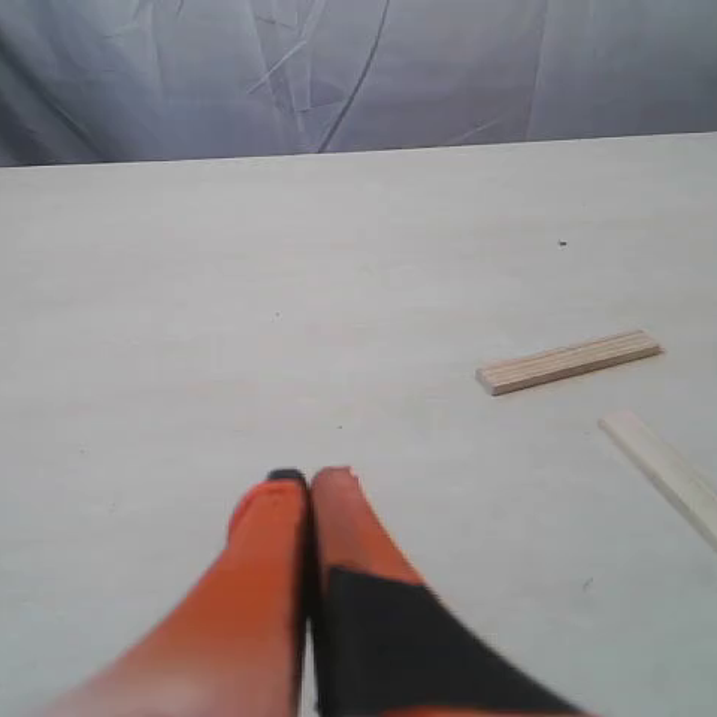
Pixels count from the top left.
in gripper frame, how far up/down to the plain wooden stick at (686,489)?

down 121 millimetres

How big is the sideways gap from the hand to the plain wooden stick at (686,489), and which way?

right 176 millimetres

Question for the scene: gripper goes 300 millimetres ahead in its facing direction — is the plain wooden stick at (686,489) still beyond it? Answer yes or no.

no

